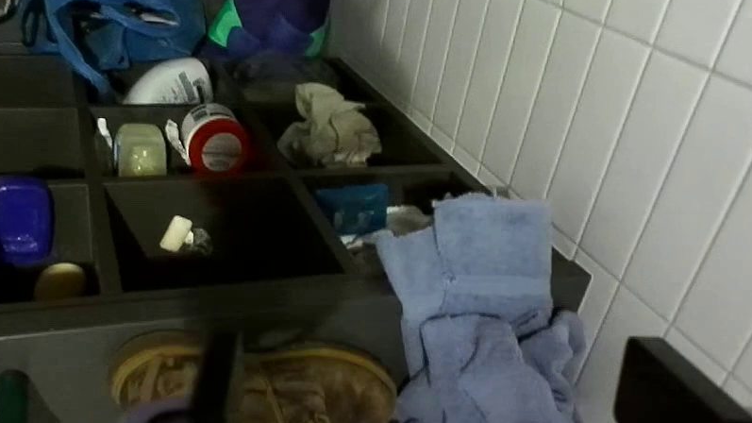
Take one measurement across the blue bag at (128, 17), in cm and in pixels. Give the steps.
Real size ≈ 33.1 cm
Edges: (23, 17), (204, 17)
Size in the image = 204 - 23 = 181 px
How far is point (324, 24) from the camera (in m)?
1.416
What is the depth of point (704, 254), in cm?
62.5
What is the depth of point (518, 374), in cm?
63.7
